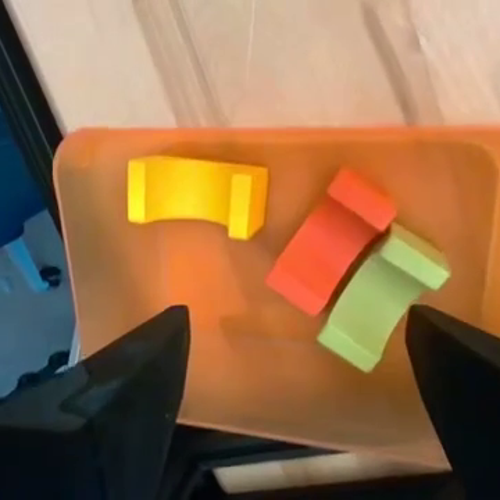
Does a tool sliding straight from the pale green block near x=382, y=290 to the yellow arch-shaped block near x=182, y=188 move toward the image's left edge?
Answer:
yes
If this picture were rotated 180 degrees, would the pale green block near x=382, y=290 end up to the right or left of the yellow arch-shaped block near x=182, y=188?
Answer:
left
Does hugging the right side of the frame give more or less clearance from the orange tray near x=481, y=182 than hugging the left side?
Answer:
less
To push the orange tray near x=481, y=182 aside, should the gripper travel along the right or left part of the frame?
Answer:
right
